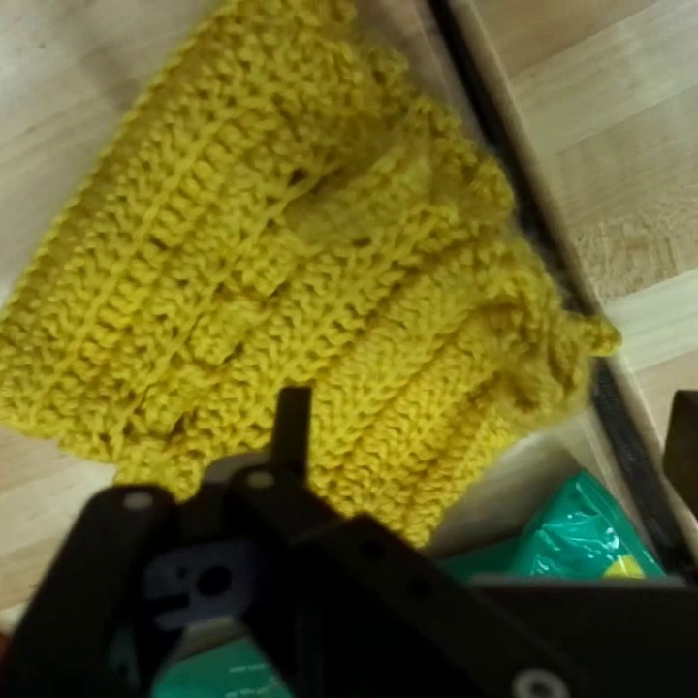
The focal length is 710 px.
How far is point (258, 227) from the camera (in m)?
0.213
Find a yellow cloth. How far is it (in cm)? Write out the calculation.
Pixel: (283, 248)
Edge pixels: (113, 142), (446, 507)
Span in the image = √((446 − 113)² + (507 − 142)²) = 494 px
Physical span ≈ 16.1 cm
Distance from the camera = focal length × physical span / span in the image = 710 × 16.1 / 494 = 23.1 cm
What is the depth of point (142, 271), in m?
0.220
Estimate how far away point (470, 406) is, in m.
0.234
